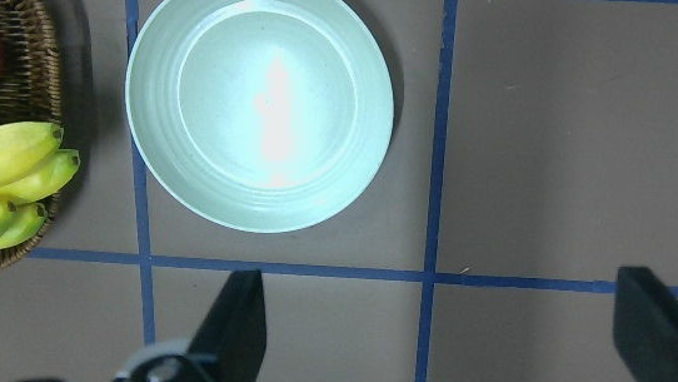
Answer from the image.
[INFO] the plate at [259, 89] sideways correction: Left 12cm.
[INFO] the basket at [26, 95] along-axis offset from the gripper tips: 29cm.
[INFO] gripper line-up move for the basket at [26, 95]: Left 30cm; up 1cm.
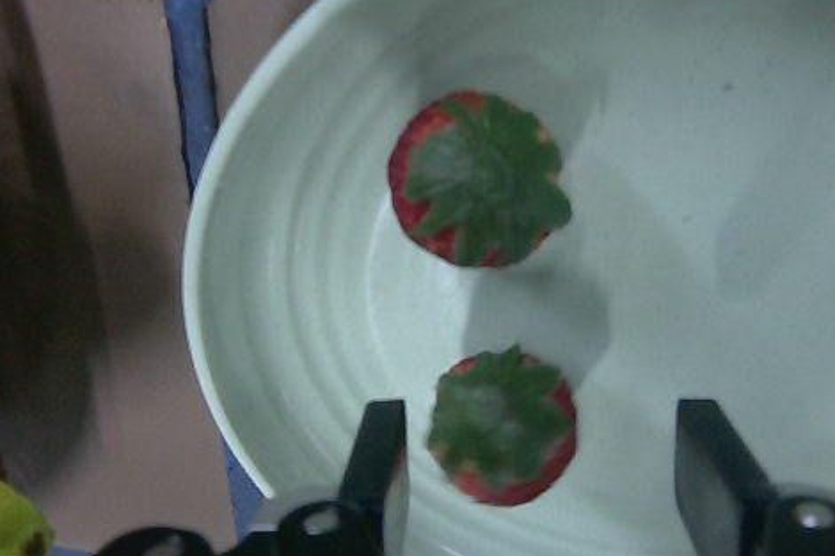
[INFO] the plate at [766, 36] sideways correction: Right 3cm.
